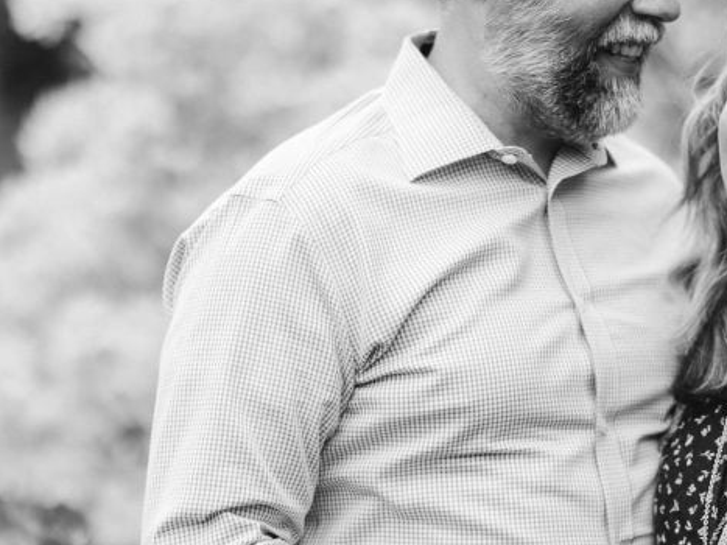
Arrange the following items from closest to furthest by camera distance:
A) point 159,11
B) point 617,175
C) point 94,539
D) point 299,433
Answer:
1. point 299,433
2. point 617,175
3. point 94,539
4. point 159,11

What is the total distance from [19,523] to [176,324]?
1745 millimetres

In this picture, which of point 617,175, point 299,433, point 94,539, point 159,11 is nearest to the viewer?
point 299,433

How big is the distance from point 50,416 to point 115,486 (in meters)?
0.36

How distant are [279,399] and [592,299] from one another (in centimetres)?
55

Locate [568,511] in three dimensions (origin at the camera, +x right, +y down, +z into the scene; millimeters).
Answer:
(297, 346, 2612)

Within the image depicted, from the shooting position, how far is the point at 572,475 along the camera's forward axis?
262cm

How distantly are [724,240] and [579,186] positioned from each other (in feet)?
0.89

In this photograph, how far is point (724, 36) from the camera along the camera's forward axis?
2.72 meters

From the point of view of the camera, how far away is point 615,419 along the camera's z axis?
269cm

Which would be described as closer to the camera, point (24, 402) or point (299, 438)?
point (299, 438)

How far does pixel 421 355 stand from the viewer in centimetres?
260

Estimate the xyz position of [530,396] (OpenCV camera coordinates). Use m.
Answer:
(0.24, 0.18, 2.61)

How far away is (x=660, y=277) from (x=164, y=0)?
2788 mm

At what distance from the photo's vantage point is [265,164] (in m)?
2.67

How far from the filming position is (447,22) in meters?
2.91

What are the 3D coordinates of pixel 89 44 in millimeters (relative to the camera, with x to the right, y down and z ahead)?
(-814, -681, 5504)

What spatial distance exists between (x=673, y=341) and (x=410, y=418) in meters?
0.45

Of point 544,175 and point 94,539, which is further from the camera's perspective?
point 94,539

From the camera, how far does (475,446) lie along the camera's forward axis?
260cm

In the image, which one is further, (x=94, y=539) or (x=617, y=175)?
(x=94, y=539)

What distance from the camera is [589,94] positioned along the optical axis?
278 cm

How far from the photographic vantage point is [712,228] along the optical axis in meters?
2.78
